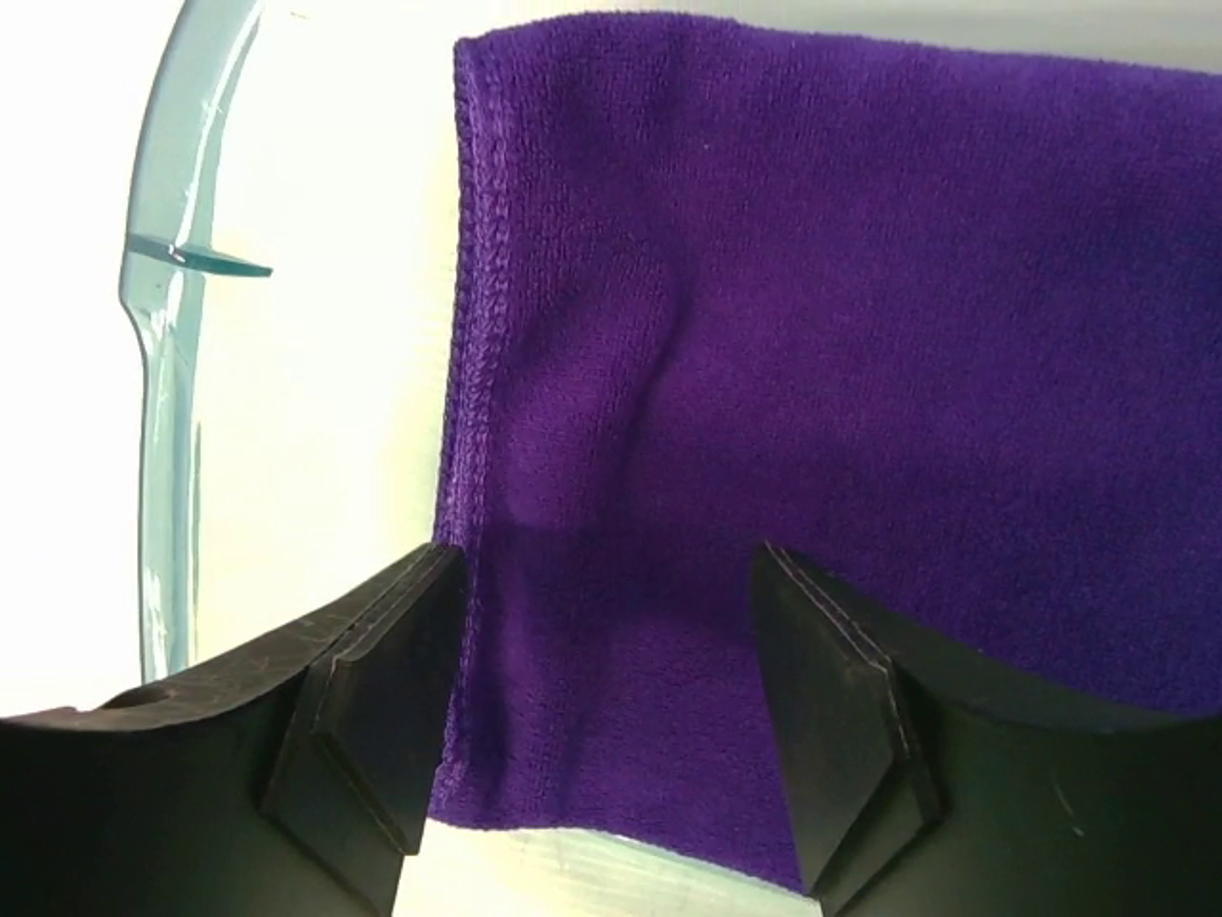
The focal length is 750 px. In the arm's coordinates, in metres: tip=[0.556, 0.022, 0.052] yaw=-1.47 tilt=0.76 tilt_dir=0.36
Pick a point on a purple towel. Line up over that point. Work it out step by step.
Purple towel: at (863, 304)
Where the gripper would land: (607, 534)
Offset right in the picture ~ 0.050 m
Offset up in the picture ~ 0.048 m
Picture right, in the arm's axes = (cos(yaw), sin(yaw)) = (cos(-1.47), sin(-1.47)) = (0.101, -0.995)
Picture up, in the arm's axes = (-sin(yaw), cos(yaw)) = (0.995, 0.101)
Move = offset right * picture right + offset up * picture up = 0.050 * (0.101, -0.995) + 0.048 * (0.995, 0.101) = (0.053, -0.045) m
New position = tip + move = (0.556, 0.022) + (0.053, -0.045) = (0.609, -0.023) m
Length of the move = sqrt(0.053**2 + (-0.045)**2) = 0.070 m
Lined up before moving (within 0.02 m)? 0.070 >= 0.02, so no
